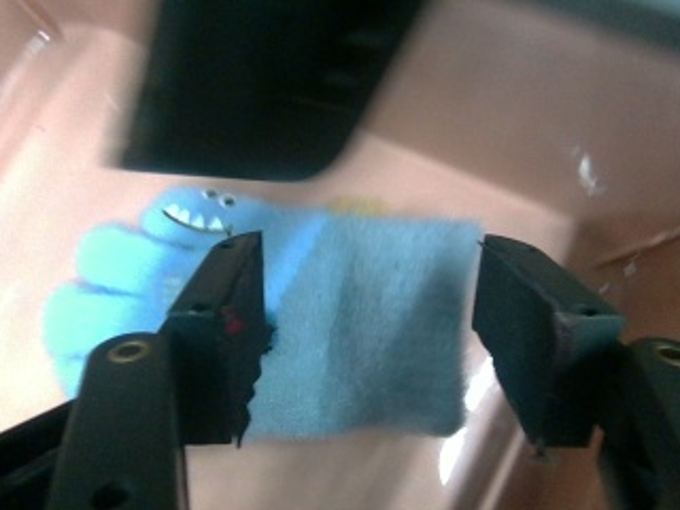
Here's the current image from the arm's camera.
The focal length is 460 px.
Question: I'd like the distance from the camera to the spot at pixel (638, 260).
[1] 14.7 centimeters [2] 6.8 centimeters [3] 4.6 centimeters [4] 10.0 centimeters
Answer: 1

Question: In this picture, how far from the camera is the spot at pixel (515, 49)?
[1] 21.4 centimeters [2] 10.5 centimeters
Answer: 2

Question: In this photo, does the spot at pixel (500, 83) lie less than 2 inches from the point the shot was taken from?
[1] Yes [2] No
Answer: 2

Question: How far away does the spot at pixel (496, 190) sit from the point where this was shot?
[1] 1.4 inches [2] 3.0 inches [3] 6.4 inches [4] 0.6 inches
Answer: 3

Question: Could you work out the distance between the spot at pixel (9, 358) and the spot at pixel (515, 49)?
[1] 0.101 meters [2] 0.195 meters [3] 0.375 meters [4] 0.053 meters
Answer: 2

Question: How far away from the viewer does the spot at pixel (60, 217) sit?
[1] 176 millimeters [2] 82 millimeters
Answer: 1

